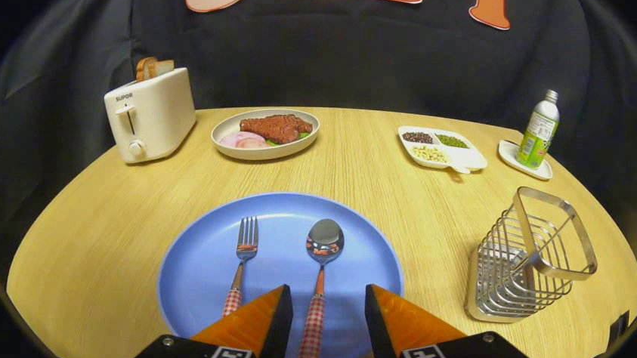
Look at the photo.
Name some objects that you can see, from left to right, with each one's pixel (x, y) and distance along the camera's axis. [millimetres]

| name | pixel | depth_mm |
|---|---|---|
| white toaster | [149, 119] | 312 |
| white divided plate | [230, 124] | 452 |
| fork with checkered handle | [247, 241] | 226 |
| brown fried meat | [284, 128] | 419 |
| white divided plate | [470, 159] | 368 |
| white divided plate | [507, 149] | 434 |

